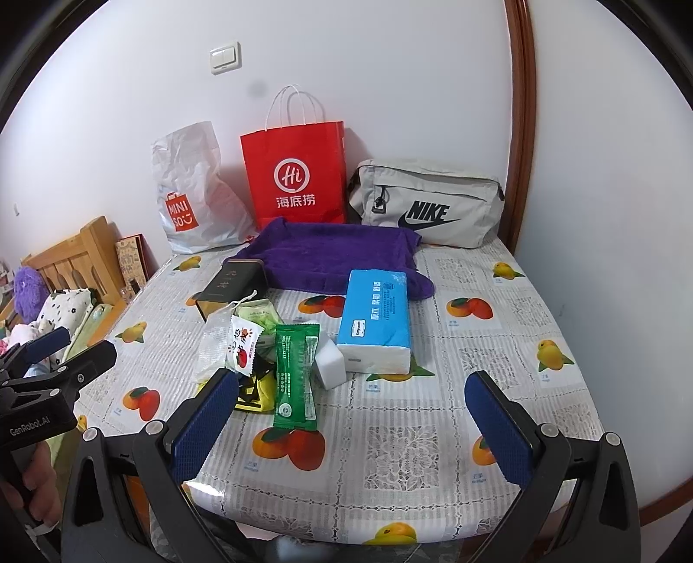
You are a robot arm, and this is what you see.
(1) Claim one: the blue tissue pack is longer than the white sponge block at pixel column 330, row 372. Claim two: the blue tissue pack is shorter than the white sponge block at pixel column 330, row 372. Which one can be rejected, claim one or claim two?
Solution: claim two
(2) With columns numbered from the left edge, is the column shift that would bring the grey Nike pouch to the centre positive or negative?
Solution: negative
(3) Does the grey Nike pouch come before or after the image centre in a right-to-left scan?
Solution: before
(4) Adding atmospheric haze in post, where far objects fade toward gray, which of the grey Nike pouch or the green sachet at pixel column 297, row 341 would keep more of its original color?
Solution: the green sachet
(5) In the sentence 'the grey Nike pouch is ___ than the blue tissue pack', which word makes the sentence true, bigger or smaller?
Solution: bigger
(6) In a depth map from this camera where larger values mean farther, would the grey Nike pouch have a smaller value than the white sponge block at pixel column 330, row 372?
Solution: no
